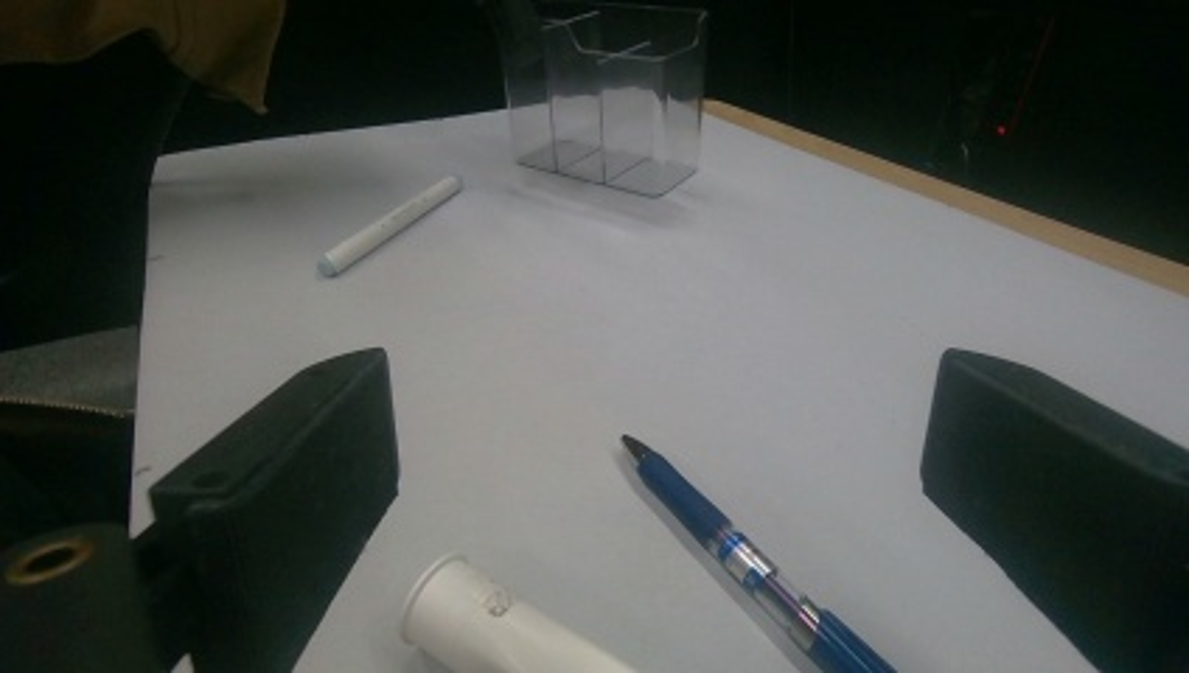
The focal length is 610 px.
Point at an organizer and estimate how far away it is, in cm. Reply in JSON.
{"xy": [604, 65], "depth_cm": 39.5}
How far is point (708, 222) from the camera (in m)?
0.417
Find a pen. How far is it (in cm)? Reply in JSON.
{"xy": [806, 615], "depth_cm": 17.5}
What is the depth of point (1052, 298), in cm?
33.4
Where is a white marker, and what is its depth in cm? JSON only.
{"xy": [391, 225], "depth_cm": 38.9}
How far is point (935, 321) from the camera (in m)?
0.317
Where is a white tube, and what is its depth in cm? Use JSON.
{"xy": [480, 629], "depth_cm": 15.4}
